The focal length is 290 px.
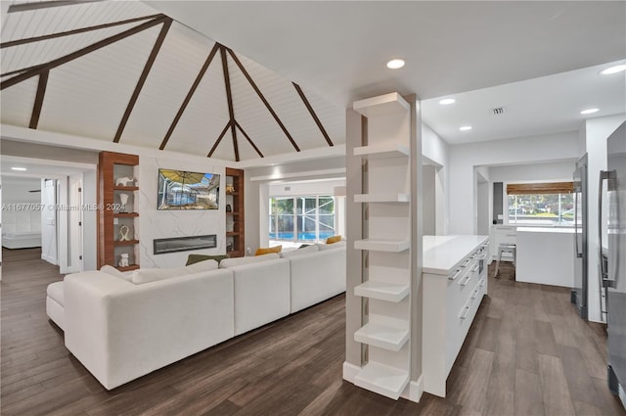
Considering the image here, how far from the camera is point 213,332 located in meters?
2.84

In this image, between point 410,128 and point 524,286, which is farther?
point 524,286

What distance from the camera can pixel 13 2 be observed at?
233 centimetres

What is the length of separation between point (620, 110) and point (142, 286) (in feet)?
17.6

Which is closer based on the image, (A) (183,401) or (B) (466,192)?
(A) (183,401)

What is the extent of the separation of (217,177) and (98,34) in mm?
3726

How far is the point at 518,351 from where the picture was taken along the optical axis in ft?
9.21

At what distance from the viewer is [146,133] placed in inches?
216

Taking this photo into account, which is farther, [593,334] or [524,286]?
[524,286]

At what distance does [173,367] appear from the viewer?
254 centimetres

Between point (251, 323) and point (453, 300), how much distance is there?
6.77 ft

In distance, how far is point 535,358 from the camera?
8.79 ft

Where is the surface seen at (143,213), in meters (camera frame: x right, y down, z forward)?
(-3.28, 0.11, 5.64)

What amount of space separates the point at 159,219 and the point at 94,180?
133 centimetres

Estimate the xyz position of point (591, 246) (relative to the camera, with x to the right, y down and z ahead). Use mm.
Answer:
(3439, 471, 3602)

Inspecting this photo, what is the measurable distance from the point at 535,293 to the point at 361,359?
13.0ft

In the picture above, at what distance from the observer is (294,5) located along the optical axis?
1.25m

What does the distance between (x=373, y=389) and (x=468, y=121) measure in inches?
135

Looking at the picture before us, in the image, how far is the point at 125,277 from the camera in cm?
267

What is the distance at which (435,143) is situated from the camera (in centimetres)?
431

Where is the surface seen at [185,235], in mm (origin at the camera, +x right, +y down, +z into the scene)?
(-2741, 588, 6258)

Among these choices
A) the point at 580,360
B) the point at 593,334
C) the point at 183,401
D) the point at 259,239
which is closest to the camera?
the point at 183,401

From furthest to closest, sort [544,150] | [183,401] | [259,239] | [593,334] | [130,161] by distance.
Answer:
[259,239] → [130,161] → [544,150] → [593,334] → [183,401]
